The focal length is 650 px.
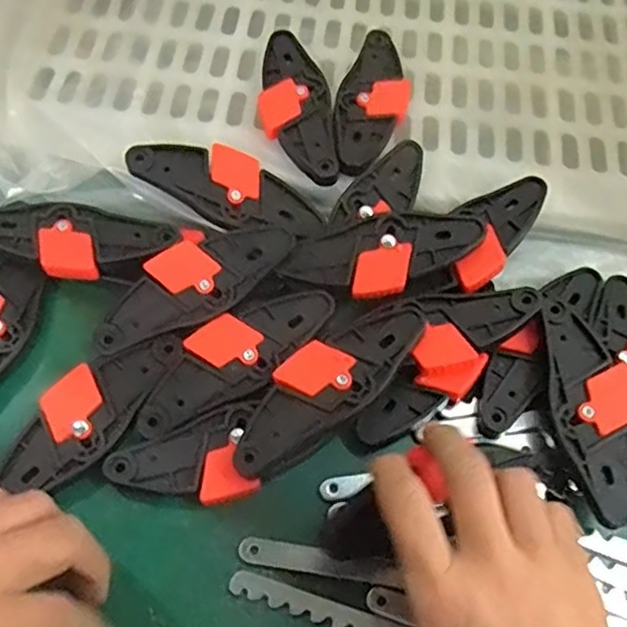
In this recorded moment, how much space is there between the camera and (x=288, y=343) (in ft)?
1.216

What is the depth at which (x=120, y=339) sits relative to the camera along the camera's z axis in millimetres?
372

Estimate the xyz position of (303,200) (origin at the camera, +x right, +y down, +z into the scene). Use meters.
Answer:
(-0.006, -0.072, 0.412)

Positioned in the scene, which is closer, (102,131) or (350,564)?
(350,564)

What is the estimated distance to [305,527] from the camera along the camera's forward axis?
1.119 feet

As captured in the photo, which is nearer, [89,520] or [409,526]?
[409,526]

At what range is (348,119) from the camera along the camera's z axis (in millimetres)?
425

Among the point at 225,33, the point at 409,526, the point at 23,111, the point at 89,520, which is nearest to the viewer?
the point at 409,526

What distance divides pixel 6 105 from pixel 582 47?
404 mm

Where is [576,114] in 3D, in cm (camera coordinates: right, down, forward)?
(18.2, -13.7, 44.9)

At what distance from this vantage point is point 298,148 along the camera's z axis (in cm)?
41.9

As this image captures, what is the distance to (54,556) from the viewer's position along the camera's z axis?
0.896 feet

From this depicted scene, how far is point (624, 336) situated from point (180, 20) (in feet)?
1.219

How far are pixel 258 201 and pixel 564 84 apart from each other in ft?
0.786

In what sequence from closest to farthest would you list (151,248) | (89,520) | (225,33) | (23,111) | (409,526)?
(409,526), (89,520), (151,248), (23,111), (225,33)

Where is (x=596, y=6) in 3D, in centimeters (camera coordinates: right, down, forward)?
(21.7, -23.5, 49.7)

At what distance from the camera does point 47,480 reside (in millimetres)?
337

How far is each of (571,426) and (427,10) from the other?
32.9cm

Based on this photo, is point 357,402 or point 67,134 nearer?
point 357,402

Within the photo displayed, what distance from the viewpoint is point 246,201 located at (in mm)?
399

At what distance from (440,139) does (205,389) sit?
0.746 ft

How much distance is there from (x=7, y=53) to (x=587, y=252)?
15.85 inches

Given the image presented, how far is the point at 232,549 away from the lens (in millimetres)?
334
